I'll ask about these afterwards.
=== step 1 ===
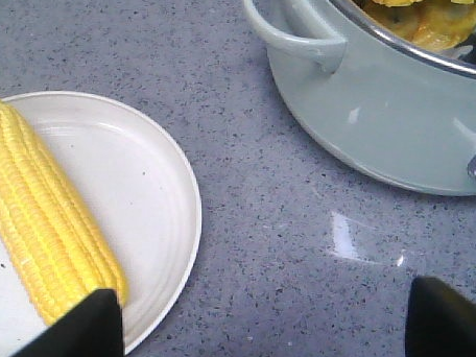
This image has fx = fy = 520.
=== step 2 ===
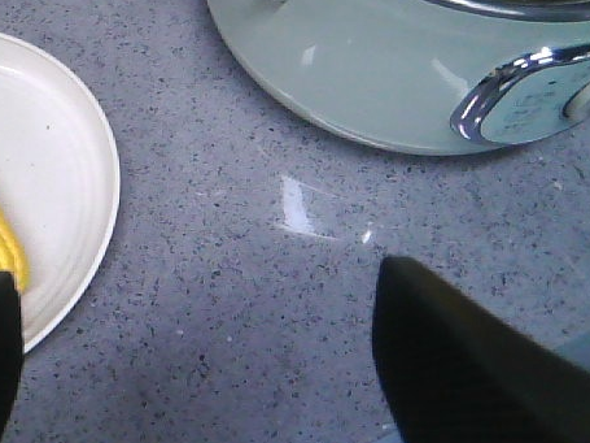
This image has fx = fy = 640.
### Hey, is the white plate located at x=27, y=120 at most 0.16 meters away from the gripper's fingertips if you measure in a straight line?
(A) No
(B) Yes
(A) No

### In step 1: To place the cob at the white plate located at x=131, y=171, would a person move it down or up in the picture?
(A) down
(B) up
(B) up

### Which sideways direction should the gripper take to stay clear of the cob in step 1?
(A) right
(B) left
(A) right

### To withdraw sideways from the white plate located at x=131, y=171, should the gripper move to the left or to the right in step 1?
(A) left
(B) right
(B) right

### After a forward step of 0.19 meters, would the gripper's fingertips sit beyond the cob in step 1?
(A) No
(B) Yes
(B) Yes

